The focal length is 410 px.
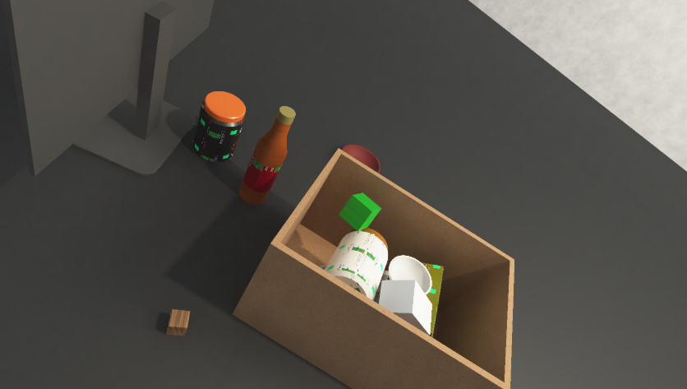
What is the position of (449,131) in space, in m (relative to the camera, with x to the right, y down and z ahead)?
(0.376, -0.223, 1.435)

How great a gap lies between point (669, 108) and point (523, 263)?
1.911 meters

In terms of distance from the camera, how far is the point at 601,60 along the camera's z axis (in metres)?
2.418

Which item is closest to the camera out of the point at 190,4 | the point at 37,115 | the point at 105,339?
the point at 37,115

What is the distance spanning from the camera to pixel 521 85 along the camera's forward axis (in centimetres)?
207.8

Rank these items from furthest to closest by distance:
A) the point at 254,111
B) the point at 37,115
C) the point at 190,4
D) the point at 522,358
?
the point at 254,111, the point at 522,358, the point at 190,4, the point at 37,115

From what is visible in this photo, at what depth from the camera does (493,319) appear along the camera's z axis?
671 mm

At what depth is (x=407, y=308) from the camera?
57.1cm

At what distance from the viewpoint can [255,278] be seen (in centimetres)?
59.7

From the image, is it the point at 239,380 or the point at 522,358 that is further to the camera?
the point at 522,358

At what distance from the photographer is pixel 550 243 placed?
4.093 ft

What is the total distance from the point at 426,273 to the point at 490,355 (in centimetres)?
16.2

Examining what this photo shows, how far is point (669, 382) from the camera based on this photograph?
1.061 metres

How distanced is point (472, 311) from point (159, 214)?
604 mm

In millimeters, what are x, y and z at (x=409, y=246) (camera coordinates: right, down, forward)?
(130, 102, 798)

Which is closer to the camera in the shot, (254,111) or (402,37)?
(254,111)

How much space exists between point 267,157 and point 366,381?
425 mm

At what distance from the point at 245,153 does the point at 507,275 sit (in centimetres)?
61.0

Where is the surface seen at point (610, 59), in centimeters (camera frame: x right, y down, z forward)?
(156.4, -79.0, 239.0)

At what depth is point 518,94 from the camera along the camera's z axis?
6.482 feet

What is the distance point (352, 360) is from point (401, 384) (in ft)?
0.271

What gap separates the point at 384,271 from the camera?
834 millimetres

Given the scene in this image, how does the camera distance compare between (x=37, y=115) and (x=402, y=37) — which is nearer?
(x=37, y=115)
